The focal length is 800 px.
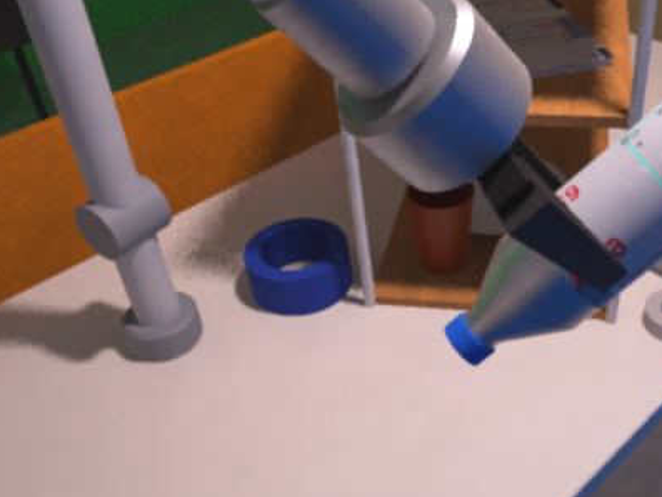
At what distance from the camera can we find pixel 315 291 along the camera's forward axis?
2.718ft

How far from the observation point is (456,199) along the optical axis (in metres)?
0.846

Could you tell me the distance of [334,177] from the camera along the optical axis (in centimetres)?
105.5

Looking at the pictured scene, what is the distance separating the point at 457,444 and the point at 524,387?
0.090 metres

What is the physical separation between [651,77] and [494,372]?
0.673 meters

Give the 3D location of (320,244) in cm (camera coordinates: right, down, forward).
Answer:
(-0.9, -0.4, 89.4)

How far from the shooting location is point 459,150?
0.327m

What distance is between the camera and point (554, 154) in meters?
1.016

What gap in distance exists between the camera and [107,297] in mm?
913

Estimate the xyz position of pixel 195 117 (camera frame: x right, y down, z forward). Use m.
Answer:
(-0.177, -0.176, 1.120)

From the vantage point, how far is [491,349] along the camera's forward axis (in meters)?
0.450

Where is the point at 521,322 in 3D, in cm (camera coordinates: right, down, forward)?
(10.4, 4.1, 42.4)

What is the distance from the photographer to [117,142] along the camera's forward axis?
698mm

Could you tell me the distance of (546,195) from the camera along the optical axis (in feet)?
1.040
